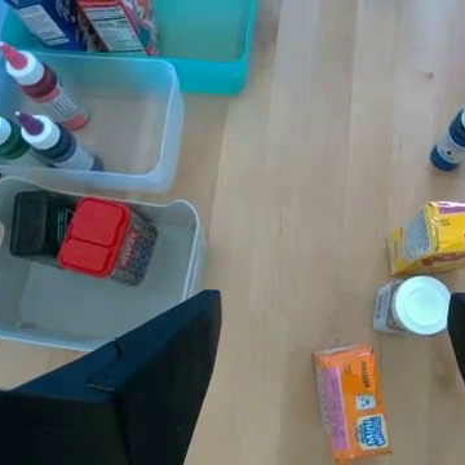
Of the yellow box @ [460, 235] and the orange box @ [351, 401], the object with the larger distance to the gripper's fingertips is the yellow box.
To reach the horizontal middle of the picture, the white-capped jar must slide left.
Sliding the white-capped jar over to the yellow box @ [460, 235] would move it in the image in this vertical direction: up.
